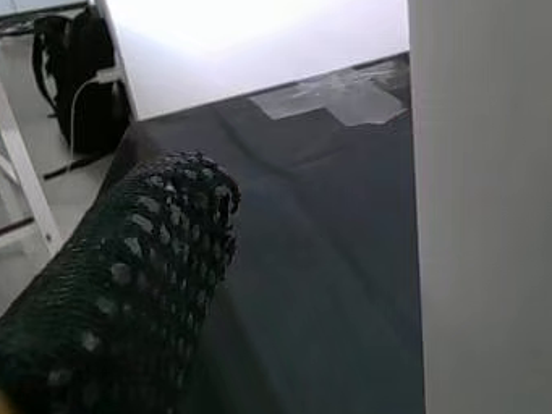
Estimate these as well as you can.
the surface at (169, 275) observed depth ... 7.8 cm
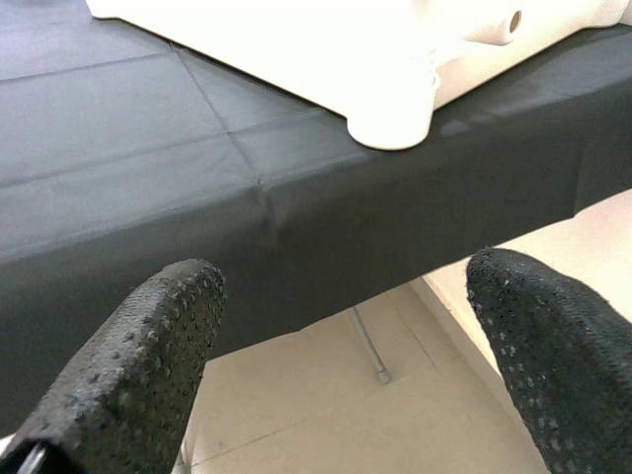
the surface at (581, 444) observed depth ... 6.3 cm
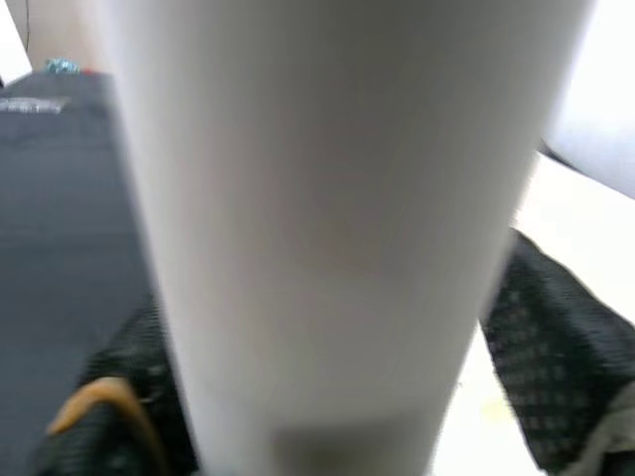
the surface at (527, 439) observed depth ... 6.5 cm
